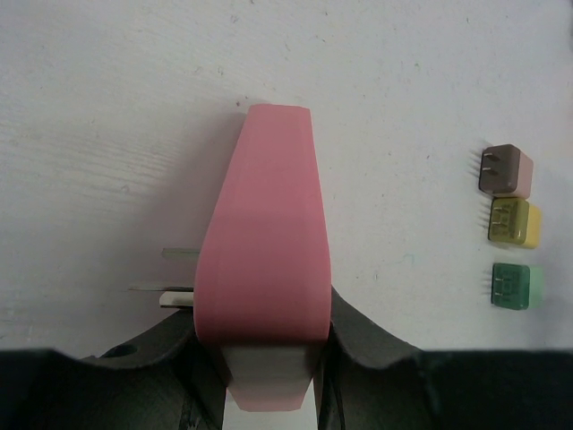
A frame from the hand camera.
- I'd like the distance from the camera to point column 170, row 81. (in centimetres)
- 16.6 cm
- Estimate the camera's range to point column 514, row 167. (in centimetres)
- 29.6 cm
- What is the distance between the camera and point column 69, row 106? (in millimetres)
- 144 mm
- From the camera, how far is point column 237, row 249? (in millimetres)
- 85 mm
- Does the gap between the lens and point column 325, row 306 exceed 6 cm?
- Yes
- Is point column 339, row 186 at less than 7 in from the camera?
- No
